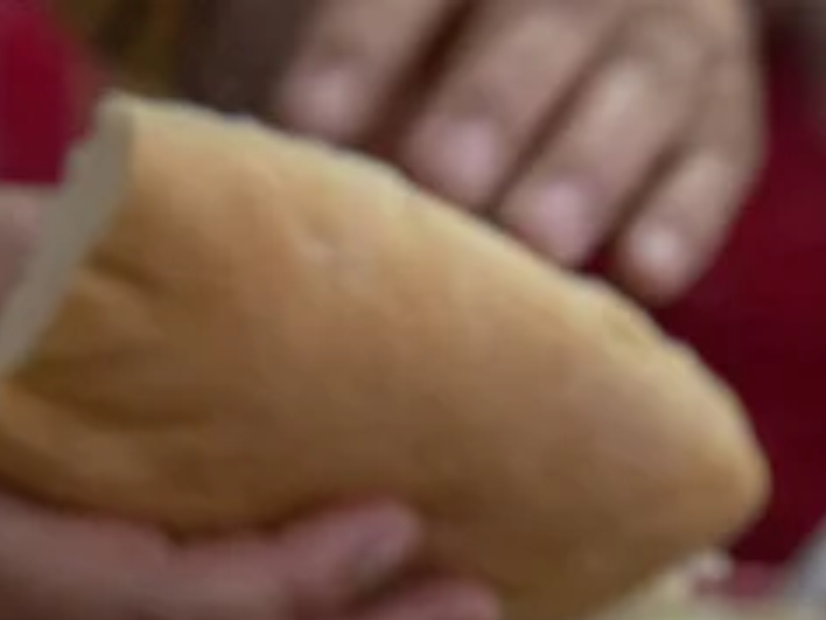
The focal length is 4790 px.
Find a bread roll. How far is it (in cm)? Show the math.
Location: (348, 373)
Edges: (26, 281), (761, 492)
Apparent size = √((761 - 26)² + (492 - 281)²) = 765 px
True size ≈ 15.8 cm
Depth = focal length · true size / apparent size = 4790 · 15.8 / 765 = 98.9 cm
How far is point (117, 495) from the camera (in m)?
1.025
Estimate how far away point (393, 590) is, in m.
1.076
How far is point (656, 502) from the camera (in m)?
1.055
